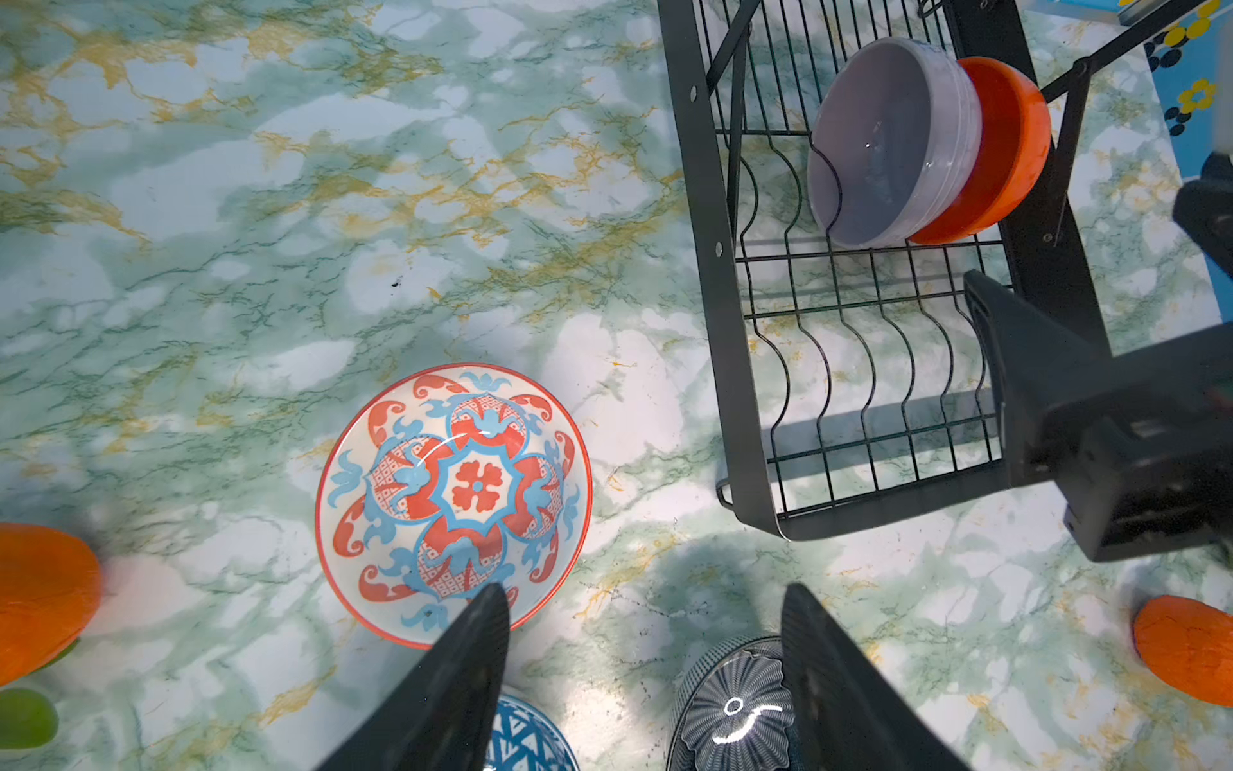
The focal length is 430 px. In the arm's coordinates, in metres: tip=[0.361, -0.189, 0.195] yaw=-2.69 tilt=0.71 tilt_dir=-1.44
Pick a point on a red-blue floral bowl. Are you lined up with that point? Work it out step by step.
Red-blue floral bowl: pixel (453, 502)
Going straight down, the gripper lands at: (567, 521)
Error right in the image ≈ -0.061 m
Error up in the image ≈ 0.007 m
Image right, in the arm's axes = (cos(yaw), sin(yaw)) = (cos(-2.69), sin(-2.69)) = (-0.900, -0.436)
Image up, in the arm's axes = (-sin(yaw), cos(yaw)) = (0.436, -0.900)
Move = error right × image right + error up × image up = -0.061 × (-0.900, -0.436) + 0.007 × (0.436, -0.900) = (0.058, 0.020) m
Target = tip + move = (0.361, -0.189) + (0.058, 0.020) = (0.419, -0.169) m
Distance to move = √(0.058² + 0.020²) = 0.061 m
Lined up (within 0.02 m)? 0.061 ≥ 0.02, so no
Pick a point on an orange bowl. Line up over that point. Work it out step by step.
Orange bowl: pixel (1007, 147)
Going straight down, the gripper lands at: (567, 521)
Error right in the image ≈ 0.254 m
Error up in the image ≈ 0.203 m
Image right, in the arm's axes = (cos(yaw), sin(yaw)) = (cos(-2.69), sin(-2.69)) = (-0.900, -0.436)
Image up, in the arm's axes = (-sin(yaw), cos(yaw)) = (0.436, -0.900)
Move = error right × image right + error up × image up = 0.254 × (-0.900, -0.436) + 0.203 × (0.436, -0.900) = (-0.140, -0.293) m
Target = tip + move = (0.361, -0.189) + (-0.140, -0.293) = (0.221, -0.482) m
Distance to move = √((-0.140)² + (-0.293)²) = 0.325 m
Lined up already (within 0.02 m)? 0.325 ≥ 0.02, so no
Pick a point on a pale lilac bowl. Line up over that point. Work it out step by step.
Pale lilac bowl: pixel (880, 139)
Going straight down, the gripper lands at: (567, 521)
Error right in the image ≈ 0.207 m
Error up in the image ≈ 0.232 m
Image right, in the arm's axes = (cos(yaw), sin(yaw)) = (cos(-2.69), sin(-2.69)) = (-0.900, -0.436)
Image up, in the arm's axes = (-sin(yaw), cos(yaw)) = (0.436, -0.900)
Move = error right × image right + error up × image up = 0.207 × (-0.900, -0.436) + 0.232 × (0.436, -0.900) = (-0.085, -0.299) m
Target = tip + move = (0.361, -0.189) + (-0.085, -0.299) = (0.276, -0.488) m
Distance to move = √((-0.085)² + (-0.299)²) = 0.311 m
Lined up already (within 0.02 m)? 0.311 ≥ 0.02, so no
